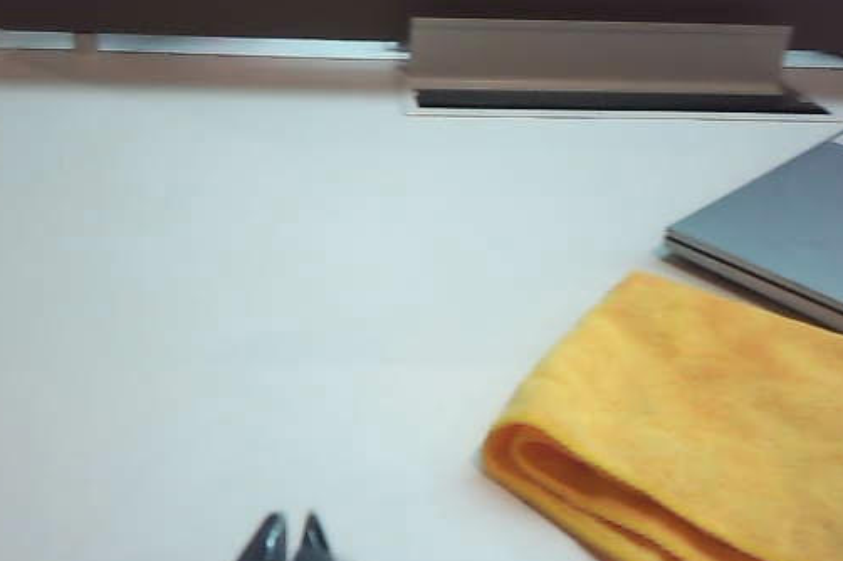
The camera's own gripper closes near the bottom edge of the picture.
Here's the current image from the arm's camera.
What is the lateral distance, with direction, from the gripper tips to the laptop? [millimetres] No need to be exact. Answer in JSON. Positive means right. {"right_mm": 264}
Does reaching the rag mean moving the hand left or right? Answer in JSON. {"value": "right"}
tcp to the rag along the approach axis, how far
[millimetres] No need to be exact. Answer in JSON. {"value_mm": 163}
